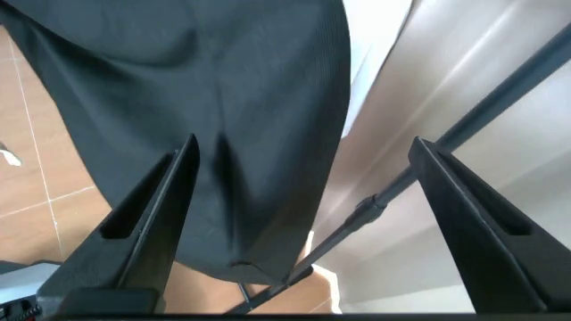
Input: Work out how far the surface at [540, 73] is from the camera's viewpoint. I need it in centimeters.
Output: 21.9 centimeters.
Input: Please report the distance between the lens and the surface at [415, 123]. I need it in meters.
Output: 0.604 meters.
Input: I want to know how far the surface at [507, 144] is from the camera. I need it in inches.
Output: 19.0 inches.
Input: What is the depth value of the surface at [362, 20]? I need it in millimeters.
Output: 548 millimeters.
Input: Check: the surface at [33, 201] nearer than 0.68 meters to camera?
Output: No.
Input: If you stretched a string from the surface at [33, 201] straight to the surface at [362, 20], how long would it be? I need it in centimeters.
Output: 123.4 centimeters.
